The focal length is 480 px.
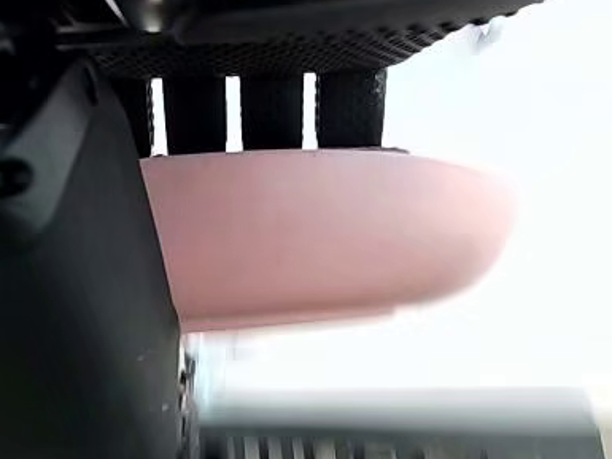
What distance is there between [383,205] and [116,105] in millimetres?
48

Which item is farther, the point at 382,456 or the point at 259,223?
the point at 382,456

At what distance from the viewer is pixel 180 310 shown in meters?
0.077

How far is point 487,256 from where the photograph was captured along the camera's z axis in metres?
0.100

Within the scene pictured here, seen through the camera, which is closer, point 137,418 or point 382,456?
point 137,418

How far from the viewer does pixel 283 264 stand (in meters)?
0.082

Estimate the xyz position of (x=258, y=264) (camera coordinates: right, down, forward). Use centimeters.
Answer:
(-0.8, 0.6, 8.0)

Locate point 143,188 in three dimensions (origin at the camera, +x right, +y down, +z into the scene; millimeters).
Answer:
(-23, -6, 66)

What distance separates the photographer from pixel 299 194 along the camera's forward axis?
80 millimetres

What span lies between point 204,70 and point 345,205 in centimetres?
3.3

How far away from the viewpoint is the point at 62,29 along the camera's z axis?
55 millimetres

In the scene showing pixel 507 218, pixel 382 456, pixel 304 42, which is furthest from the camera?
pixel 382 456

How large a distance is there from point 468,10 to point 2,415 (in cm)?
7.0

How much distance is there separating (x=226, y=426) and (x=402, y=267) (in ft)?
0.638

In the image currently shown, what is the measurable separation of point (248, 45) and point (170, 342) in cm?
4.7

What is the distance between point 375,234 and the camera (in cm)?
8.7

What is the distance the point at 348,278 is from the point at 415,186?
0.066ft

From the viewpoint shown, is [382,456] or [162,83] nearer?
[162,83]

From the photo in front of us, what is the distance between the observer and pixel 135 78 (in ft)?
0.250

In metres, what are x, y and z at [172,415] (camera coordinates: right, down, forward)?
(-0.020, 0.027, 0.070)

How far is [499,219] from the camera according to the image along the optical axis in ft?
0.331

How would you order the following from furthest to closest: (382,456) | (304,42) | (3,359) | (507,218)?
1. (382,456)
2. (507,218)
3. (304,42)
4. (3,359)

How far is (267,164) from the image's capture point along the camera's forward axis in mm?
77
